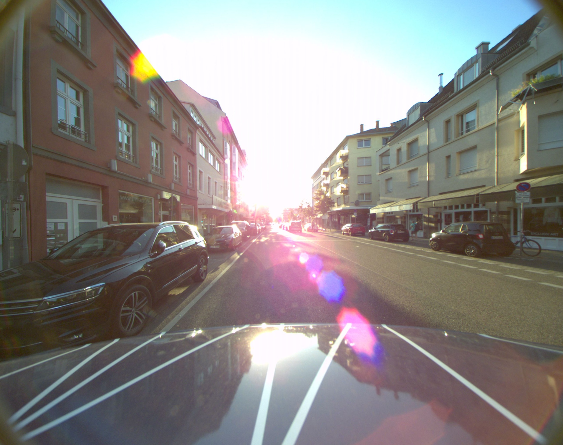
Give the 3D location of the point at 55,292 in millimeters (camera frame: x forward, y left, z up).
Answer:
(2306, 2646, -790)

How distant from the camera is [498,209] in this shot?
11.7 m

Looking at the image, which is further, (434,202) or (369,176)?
(369,176)

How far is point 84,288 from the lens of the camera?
237 cm

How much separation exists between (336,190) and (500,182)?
2990 cm

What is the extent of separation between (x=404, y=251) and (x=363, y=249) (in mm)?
2034

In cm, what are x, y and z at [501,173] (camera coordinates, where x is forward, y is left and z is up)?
(1155, -1279, 302)

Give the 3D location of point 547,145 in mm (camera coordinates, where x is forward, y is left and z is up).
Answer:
(9385, -12555, 3769)

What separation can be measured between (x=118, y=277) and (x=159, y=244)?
116 inches

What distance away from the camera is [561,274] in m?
6.30

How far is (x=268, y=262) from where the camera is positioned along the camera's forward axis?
8.27 m

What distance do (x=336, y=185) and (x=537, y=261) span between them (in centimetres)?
3477

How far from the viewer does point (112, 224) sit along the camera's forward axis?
8097mm

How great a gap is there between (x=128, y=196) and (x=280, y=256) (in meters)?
7.56

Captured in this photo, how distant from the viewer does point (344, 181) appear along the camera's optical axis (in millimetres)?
34871

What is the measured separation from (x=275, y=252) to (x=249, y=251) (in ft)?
5.71

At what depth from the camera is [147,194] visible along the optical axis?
34.3 feet

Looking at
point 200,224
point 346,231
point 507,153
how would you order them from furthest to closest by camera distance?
point 346,231 > point 200,224 > point 507,153

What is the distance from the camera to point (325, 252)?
10298 mm

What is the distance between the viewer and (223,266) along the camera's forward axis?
7923mm

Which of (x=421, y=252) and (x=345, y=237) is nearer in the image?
(x=421, y=252)

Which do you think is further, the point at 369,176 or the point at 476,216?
the point at 369,176

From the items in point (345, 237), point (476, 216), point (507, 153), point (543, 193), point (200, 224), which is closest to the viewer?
point (543, 193)
